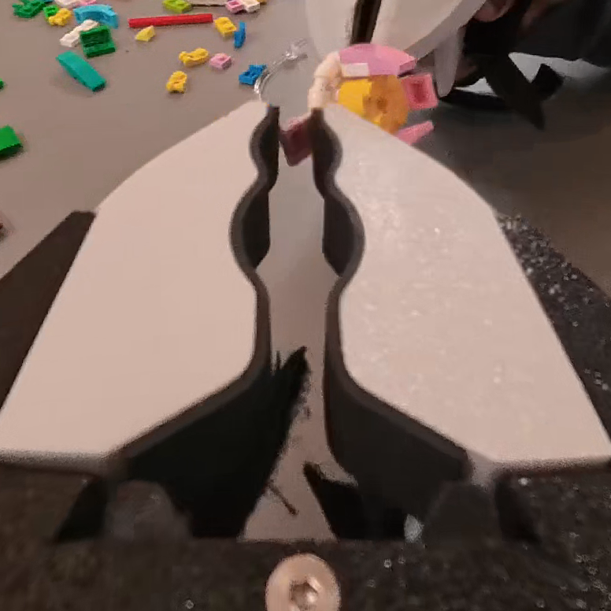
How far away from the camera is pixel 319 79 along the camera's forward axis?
0.470 ft

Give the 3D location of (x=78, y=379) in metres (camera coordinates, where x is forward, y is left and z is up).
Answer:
(0.074, 0.025, -0.007)

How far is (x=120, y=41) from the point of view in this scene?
0.323 m

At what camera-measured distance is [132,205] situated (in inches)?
3.75

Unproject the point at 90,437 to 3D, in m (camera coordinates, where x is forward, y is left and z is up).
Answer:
(0.069, 0.022, -0.012)

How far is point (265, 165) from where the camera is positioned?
0.345ft

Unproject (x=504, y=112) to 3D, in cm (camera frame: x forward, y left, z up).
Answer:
(28.1, -9.2, 9.1)

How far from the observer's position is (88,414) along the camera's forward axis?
71 mm

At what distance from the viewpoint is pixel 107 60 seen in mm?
312

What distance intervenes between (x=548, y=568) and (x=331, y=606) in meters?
0.018

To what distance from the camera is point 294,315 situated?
0.218m

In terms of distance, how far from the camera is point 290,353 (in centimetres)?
20.9

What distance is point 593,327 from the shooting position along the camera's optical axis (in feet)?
0.265
